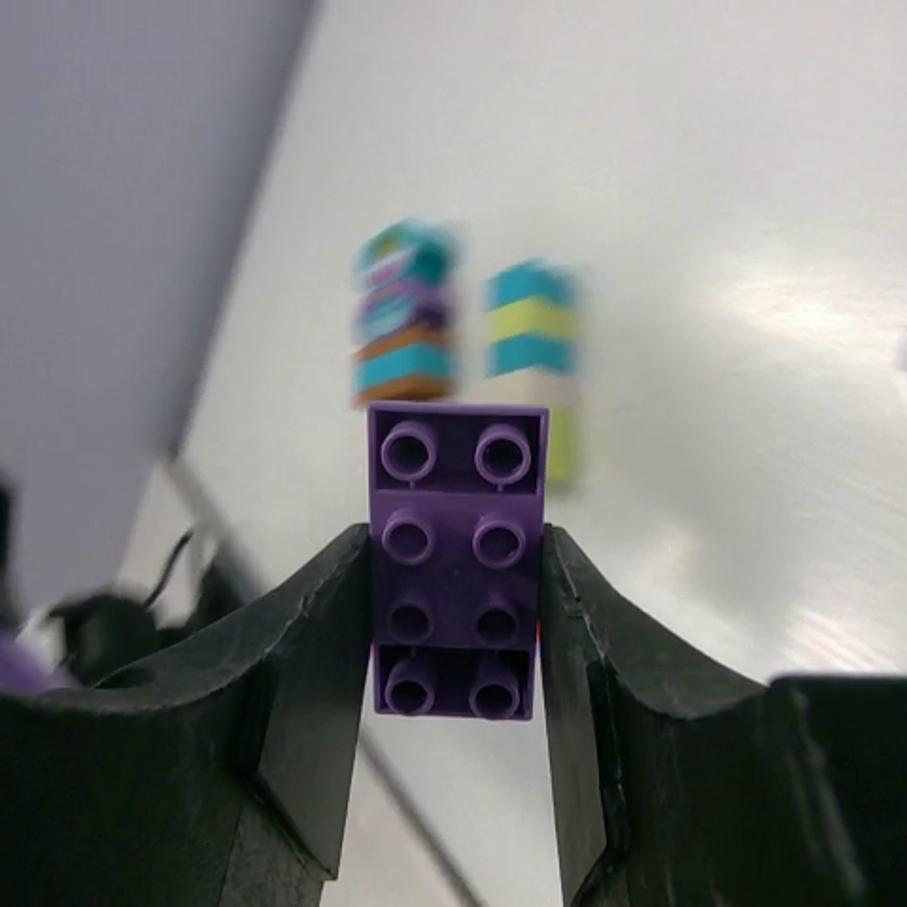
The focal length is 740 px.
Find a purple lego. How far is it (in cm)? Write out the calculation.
Pixel: (454, 471)
Opposite edges: (447, 715), (458, 405)
Size in pixels = sqrt((458 - 447)**2 + (715 - 405)**2) = 310 px
Actual size ~ 6.0 cm
Distance from the camera = focal length * actual size / size in pixels = 740 * 6.0 / 310 = 14.3 cm
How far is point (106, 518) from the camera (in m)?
0.822
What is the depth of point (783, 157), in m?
0.326
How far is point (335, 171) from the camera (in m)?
0.620
